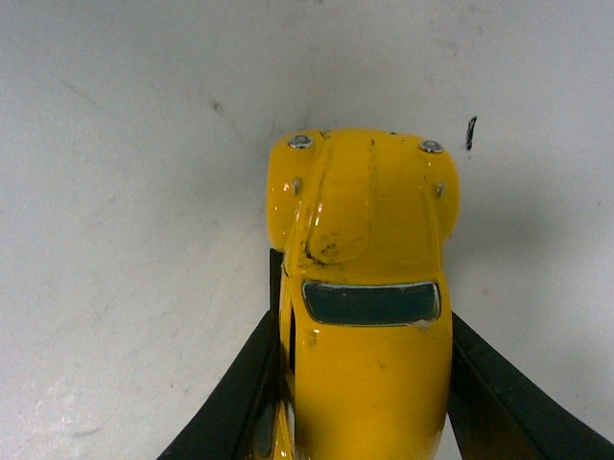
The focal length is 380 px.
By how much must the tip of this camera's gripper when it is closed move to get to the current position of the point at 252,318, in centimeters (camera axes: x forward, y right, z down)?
(0.8, -2.3, 0.1)

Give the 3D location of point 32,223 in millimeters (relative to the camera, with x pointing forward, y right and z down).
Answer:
(95, -69, -3)

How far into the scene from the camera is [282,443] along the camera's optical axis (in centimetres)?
8.5

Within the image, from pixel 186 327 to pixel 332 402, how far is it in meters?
0.05

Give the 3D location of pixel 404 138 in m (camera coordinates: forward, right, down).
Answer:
(0.092, 0.023, -0.023)

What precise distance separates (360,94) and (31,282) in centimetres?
10.1

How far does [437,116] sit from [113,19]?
9.1 centimetres

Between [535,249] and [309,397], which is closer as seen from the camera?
[309,397]

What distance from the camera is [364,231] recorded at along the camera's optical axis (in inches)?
3.13

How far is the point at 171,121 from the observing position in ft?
0.32

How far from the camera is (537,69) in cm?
11.7

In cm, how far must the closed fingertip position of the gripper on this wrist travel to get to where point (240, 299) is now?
2.8

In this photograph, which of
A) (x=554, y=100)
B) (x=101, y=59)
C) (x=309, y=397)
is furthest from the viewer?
(x=554, y=100)

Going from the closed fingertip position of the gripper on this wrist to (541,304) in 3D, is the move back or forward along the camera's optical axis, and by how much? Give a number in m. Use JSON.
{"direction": "forward", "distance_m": 0.027}

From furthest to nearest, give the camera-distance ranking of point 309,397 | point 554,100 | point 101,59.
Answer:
point 554,100 > point 101,59 > point 309,397

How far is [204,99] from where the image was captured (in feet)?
0.33

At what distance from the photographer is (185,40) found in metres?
0.10

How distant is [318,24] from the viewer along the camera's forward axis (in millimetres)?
104

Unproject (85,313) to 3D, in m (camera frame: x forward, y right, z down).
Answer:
(0.100, -0.059, 0.021)

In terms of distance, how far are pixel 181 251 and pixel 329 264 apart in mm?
45

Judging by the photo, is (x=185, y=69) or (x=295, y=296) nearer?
(x=295, y=296)

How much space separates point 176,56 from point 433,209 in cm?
7.5

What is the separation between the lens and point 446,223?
0.09 metres

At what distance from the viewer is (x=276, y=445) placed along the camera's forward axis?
8.7cm

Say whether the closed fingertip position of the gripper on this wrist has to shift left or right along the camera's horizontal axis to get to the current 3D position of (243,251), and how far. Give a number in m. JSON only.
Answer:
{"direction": "left", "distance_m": 0.026}

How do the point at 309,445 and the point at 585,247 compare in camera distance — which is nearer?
the point at 309,445
